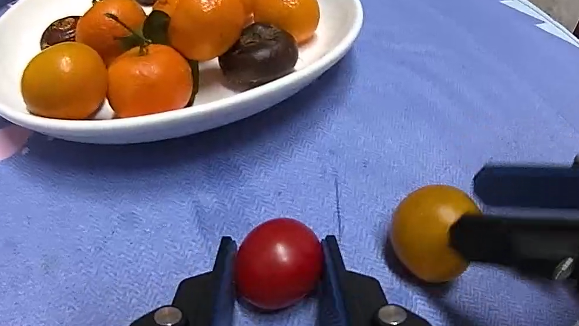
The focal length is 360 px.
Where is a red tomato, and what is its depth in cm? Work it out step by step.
Pixel: (278, 266)
Edge pixels: (267, 221), (288, 305)
Apparent span = √((288 − 267)² + (305 − 221)²) = 87 px
Actual span ≈ 2.8 cm
Depth = focal length × actual span / apparent span = 360 × 2.8 / 87 = 11.6 cm
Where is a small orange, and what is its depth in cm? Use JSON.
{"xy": [287, 7], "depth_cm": 19.8}
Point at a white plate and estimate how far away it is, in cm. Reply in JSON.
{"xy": [10, 44], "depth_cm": 18.6}
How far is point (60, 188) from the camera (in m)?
0.15
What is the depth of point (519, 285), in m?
0.13
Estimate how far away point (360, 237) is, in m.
0.14
